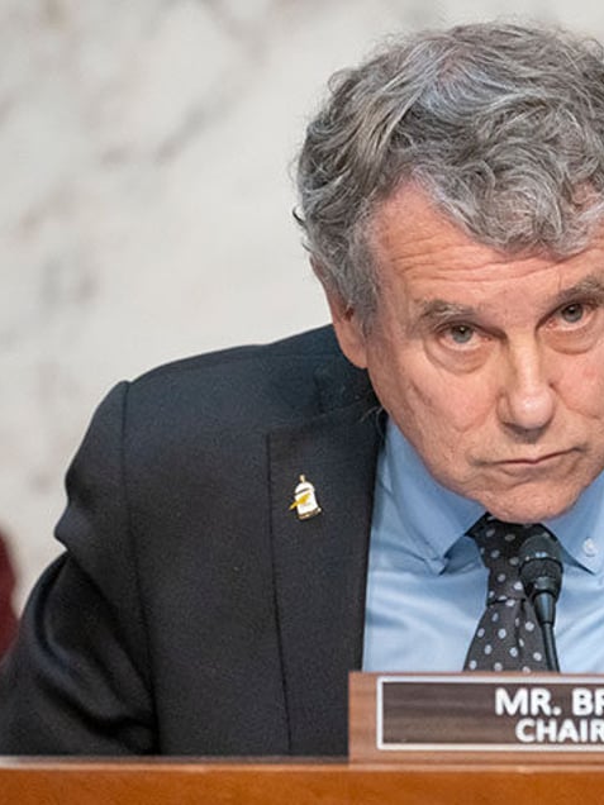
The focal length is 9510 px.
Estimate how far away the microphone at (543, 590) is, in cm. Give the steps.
Edge pixels: (537, 525), (550, 671)
Physical size across the view ≈ 7.3 cm
Size in the image = √((550 - 537)² + (671 - 525)²) = 147 px
Distance = focal length × physical size / size in the image = 9510 × 7.3 / 147 = 472.3 cm
